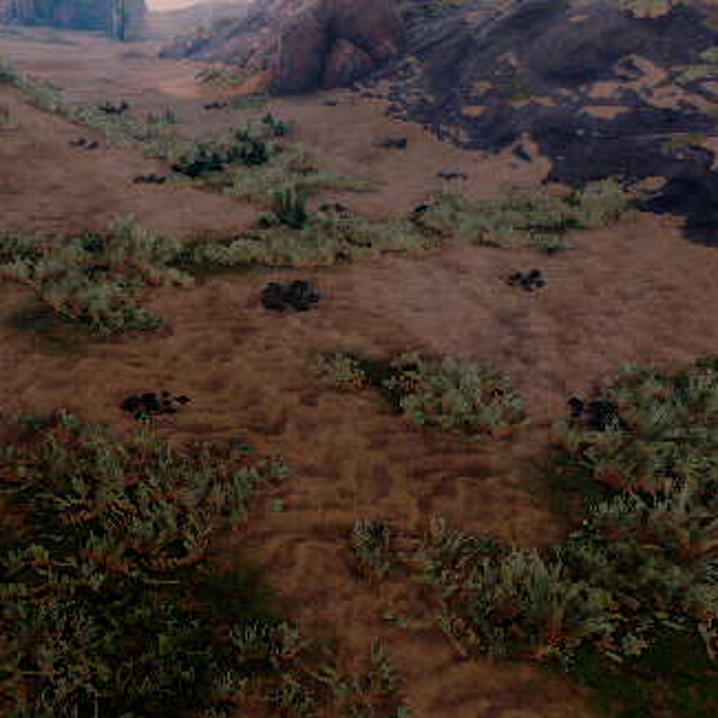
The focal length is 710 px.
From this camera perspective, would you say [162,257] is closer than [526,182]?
Yes

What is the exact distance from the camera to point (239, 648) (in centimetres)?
313

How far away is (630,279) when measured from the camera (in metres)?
10.0

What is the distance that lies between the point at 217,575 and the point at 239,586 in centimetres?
15

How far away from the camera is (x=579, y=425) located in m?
6.11

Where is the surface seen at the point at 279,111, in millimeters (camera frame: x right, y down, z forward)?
(-2316, -6440, 20180)

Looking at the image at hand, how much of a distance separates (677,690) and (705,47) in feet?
52.9

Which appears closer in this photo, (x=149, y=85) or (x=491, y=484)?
(x=491, y=484)

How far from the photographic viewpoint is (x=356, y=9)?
72.3 feet

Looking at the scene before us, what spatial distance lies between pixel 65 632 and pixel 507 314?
6370mm

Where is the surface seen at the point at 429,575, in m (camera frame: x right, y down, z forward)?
(0.36, 1.16, 3.75)

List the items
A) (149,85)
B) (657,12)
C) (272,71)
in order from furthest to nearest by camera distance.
(149,85) → (272,71) → (657,12)

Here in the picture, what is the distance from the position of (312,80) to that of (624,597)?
65.2ft

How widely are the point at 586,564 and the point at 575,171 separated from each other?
1121 centimetres

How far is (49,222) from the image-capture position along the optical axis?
9187mm

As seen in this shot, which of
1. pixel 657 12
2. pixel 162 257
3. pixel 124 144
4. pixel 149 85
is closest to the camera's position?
pixel 162 257

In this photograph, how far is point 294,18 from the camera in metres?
22.1

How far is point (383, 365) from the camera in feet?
21.6

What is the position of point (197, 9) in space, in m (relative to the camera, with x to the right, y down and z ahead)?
(-16.65, -33.82, 74.78)

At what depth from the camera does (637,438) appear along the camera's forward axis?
5.49m

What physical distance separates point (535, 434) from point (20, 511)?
3856 millimetres

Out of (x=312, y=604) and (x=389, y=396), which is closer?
(x=312, y=604)

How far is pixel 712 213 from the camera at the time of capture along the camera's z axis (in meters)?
11.8
